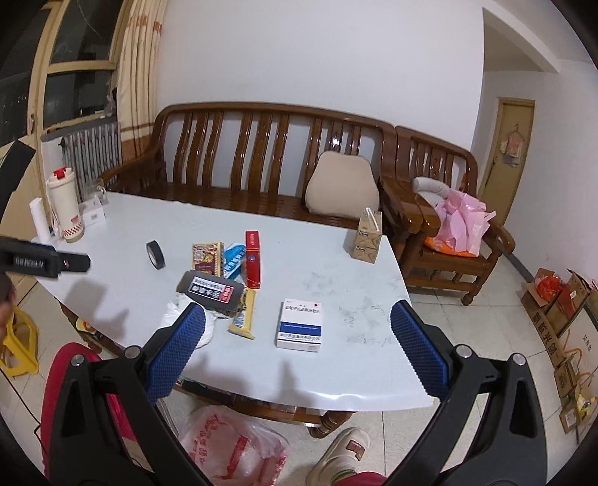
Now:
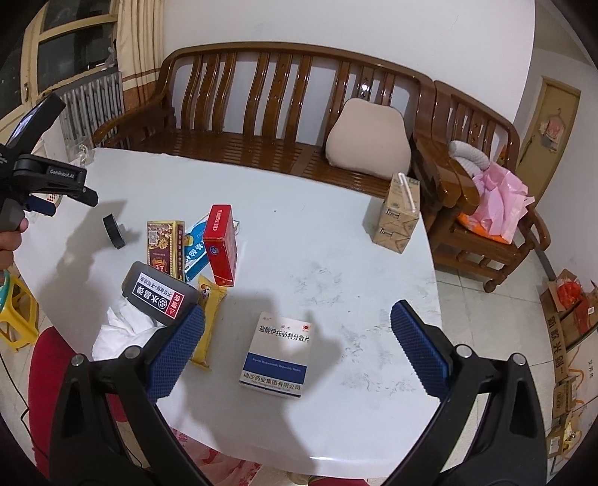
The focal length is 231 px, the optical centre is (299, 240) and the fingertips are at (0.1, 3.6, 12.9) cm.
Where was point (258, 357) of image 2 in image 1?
[288, 323]
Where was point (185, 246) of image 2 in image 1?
[220, 264]
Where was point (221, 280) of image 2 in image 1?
[252, 283]
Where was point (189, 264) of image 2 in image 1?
[226, 274]
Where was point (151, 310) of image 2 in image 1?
[206, 300]
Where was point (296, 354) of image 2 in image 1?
[313, 320]
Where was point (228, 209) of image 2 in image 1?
[256, 234]
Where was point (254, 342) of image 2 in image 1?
[283, 315]
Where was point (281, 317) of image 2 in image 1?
[298, 300]
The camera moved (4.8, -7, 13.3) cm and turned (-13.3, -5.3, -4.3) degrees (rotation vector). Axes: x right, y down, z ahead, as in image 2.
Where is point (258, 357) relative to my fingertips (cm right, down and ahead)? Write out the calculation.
Match in image 1: (288, 323)
Lens distortion: too large to triangulate
Depth by eye ~ 19.9 cm
Right of the camera ~ -3.9 cm
Down from the camera ~ 11.3 cm
From the fingertips = (right, down, depth) - fingertips = (-3.9, 11.3, 19.9) - (0.1, 3.6, 12.9) = (-4.0, 7.7, 7.0) cm
Between the fingers? no
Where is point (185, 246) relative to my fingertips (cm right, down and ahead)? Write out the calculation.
Match in image 1: (220, 264)
Lens distortion: too large to triangulate
Depth by eye ~ 28.5 cm
Right of the camera ~ -15.4 cm
Down from the camera ~ 0.9 cm
From the fingertips = (right, down, depth) - fingertips = (-15.4, 0.9, 28.5) - (0.1, 3.6, 12.9) = (-15.5, -2.7, 15.6) cm
Between the fingers? no
